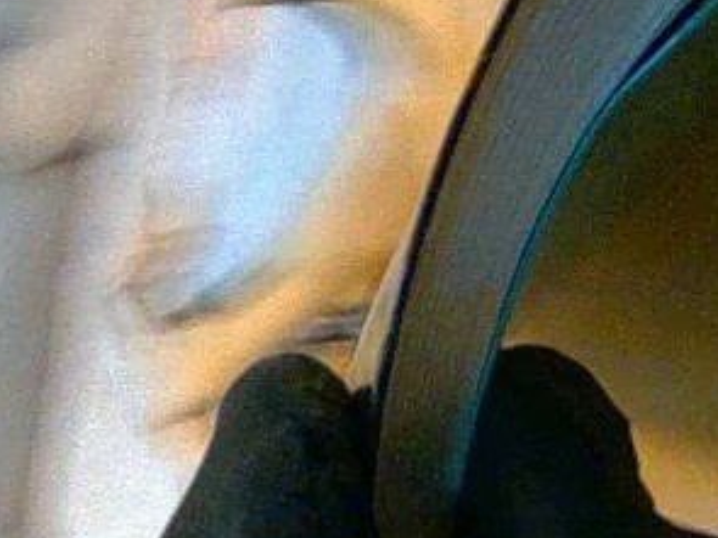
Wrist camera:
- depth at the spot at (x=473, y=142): 6.4 centimeters.
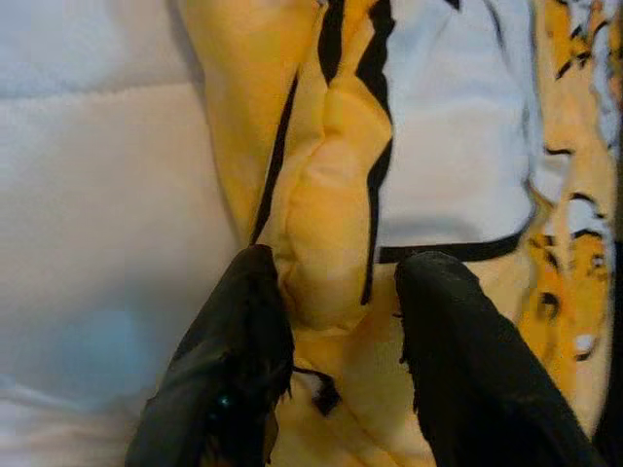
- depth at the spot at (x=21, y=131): 11.0 centimeters.
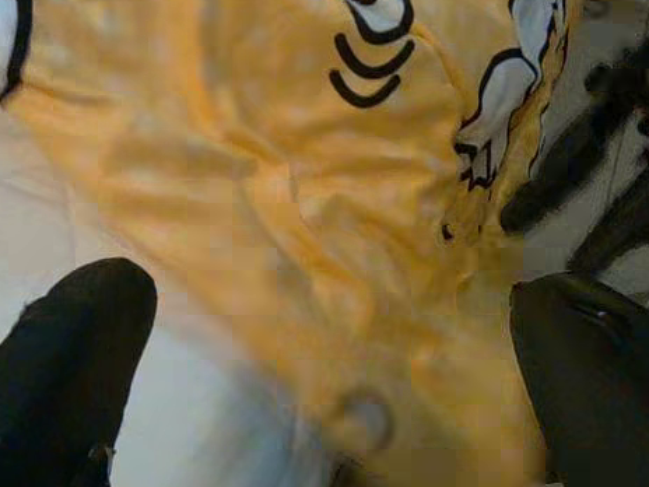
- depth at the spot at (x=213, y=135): 27.5 centimeters.
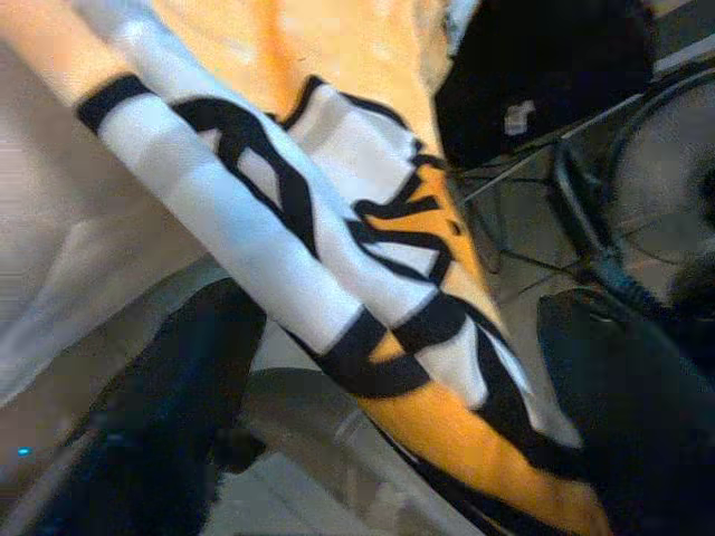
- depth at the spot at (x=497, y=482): 7.8 centimeters.
